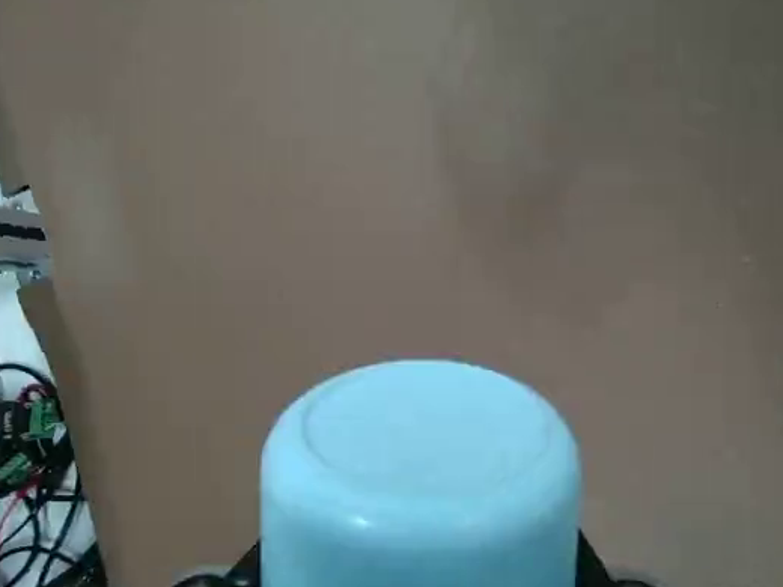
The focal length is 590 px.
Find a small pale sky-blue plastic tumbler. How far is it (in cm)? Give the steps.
Location: (422, 479)
Endpoints: (262, 525), (577, 525)
Apparent span = 577 - 262 = 315 px
Actual span ≈ 5.8 cm
Distance = focal length * actual span / apparent span = 590 * 5.8 / 315 = 10.9 cm
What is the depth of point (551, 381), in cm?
38.2
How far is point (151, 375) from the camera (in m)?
0.458
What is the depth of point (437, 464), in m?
0.105
